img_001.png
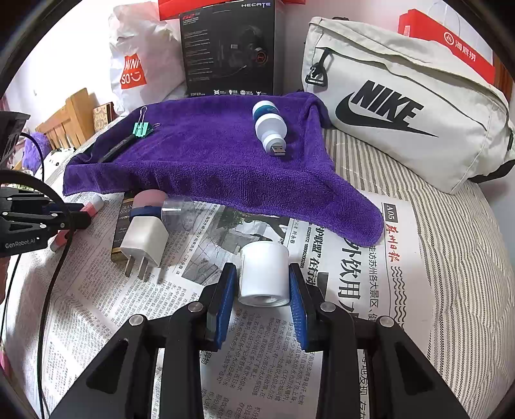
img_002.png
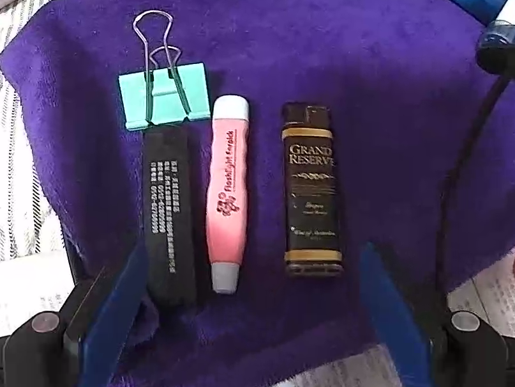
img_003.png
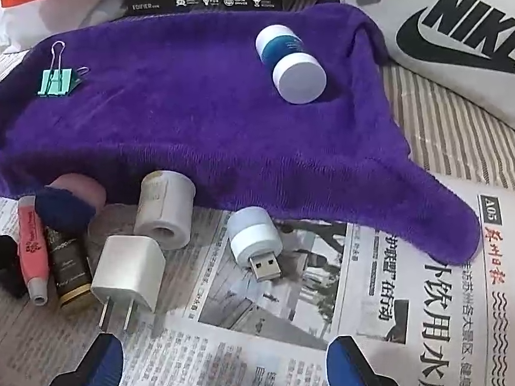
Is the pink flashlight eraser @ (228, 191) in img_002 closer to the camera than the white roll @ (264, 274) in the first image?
no
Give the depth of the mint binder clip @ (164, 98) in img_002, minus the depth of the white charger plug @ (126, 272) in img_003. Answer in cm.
2.5 cm
